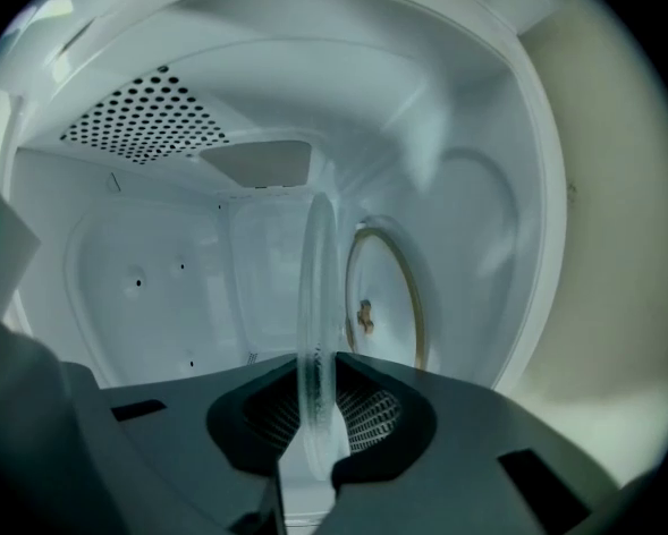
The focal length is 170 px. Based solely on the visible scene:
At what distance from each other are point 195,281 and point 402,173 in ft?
0.821

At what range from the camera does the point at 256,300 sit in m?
0.281

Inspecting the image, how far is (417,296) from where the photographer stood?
3.73 inches

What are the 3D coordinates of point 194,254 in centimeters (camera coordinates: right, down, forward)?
(-17.9, -1.7, 18.1)

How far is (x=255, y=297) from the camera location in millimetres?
280

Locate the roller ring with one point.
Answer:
(413, 287)

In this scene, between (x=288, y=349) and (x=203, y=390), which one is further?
(x=288, y=349)

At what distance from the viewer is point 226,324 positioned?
0.244 metres

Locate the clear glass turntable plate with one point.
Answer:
(319,299)

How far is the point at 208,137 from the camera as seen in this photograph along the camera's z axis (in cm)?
6.4

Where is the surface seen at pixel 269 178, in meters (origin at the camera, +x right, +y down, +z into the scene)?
(-0.060, -0.084, 0.144)

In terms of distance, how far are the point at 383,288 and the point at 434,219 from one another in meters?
0.073

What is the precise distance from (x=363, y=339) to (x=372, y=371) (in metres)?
0.110

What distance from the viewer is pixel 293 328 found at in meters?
0.304

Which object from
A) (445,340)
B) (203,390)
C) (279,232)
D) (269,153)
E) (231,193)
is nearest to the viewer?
(203,390)

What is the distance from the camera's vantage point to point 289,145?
88 millimetres

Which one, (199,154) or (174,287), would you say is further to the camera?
(174,287)

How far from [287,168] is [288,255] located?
0.543 ft

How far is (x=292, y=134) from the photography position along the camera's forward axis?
0.076 metres
